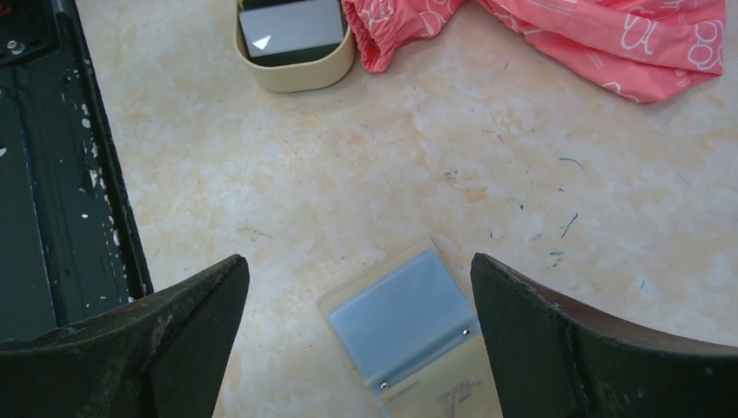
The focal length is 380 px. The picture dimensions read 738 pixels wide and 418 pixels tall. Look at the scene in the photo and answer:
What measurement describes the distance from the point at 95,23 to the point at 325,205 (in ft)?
1.084

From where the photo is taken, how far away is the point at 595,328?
78 mm

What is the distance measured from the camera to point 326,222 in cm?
31.5

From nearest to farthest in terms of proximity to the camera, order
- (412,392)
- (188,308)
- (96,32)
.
1. (188,308)
2. (412,392)
3. (96,32)

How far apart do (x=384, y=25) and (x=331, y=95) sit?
78mm

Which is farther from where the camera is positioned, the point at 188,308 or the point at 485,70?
the point at 485,70

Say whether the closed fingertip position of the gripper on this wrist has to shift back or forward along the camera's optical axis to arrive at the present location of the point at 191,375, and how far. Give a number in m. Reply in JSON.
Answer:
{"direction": "back", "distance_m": 0.049}

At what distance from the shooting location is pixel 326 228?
0.314m

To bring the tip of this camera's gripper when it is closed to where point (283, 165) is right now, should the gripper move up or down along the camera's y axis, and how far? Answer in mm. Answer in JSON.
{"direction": "up", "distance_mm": 62}

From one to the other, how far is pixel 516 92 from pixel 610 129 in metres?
0.083

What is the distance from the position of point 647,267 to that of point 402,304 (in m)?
0.189

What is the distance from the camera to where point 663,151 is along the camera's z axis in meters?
0.307

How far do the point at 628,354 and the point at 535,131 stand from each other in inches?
11.50

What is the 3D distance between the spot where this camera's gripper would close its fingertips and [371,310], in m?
0.144

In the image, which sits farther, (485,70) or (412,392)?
(485,70)

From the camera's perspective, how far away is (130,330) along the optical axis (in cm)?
7.6

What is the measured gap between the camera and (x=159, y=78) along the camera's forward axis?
1.210 ft

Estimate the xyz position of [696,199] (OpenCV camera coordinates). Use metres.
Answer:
(0.259, -0.009, 0.294)

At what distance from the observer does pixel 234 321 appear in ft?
0.434

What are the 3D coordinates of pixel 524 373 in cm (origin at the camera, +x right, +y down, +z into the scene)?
(4.2, 4.3, 10.0)

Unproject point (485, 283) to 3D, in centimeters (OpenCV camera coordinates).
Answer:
(4.1, 2.5, 13.3)

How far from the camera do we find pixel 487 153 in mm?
319

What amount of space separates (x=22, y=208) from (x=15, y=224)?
15 mm

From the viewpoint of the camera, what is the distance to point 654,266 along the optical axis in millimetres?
284

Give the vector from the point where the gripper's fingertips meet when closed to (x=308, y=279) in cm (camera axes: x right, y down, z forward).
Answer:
(-4.5, 3.4, 15.5)

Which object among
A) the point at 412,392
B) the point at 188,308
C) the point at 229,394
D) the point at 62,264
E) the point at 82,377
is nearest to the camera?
the point at 82,377

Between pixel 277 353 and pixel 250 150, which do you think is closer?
pixel 277 353
